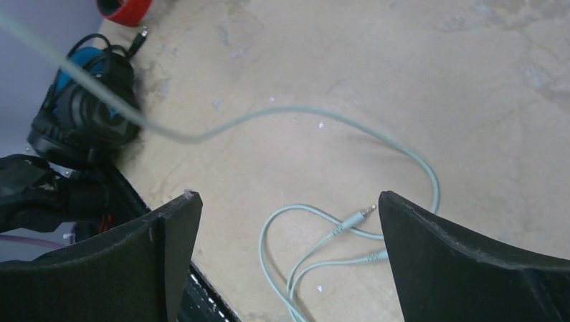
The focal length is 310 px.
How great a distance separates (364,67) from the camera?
0.310m

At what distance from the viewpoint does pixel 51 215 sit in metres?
0.393

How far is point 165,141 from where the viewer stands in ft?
1.458

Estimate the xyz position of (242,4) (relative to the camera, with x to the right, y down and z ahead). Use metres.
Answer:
(-0.054, -0.200, 0.401)

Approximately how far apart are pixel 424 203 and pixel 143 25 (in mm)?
490

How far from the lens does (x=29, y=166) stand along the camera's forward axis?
1.268ft

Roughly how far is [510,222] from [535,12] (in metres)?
0.169

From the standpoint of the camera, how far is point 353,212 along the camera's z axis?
30.0 cm

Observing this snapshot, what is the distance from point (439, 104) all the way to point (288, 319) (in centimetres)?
25.8

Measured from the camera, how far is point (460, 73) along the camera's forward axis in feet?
0.873

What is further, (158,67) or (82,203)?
(158,67)

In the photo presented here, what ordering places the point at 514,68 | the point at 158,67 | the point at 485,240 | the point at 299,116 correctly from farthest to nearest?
the point at 158,67
the point at 299,116
the point at 514,68
the point at 485,240

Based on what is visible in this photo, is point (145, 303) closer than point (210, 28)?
Yes

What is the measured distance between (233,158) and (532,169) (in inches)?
11.55

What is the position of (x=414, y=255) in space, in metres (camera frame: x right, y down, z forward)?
(0.045, 0.033, 0.106)

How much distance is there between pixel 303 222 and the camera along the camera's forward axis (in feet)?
1.066

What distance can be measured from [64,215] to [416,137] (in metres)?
0.442

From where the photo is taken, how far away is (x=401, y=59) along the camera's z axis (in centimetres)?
29.3

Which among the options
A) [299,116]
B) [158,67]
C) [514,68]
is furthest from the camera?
[158,67]

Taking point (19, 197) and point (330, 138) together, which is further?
point (19, 197)

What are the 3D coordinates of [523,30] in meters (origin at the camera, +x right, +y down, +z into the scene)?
(0.194, -0.106, 0.246)

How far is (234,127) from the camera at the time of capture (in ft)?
1.262

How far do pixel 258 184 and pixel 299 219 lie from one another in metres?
0.065
